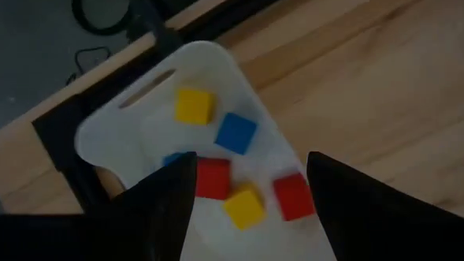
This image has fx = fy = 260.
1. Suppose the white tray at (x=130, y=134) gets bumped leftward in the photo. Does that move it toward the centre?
No
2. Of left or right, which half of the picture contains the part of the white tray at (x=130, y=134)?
Left
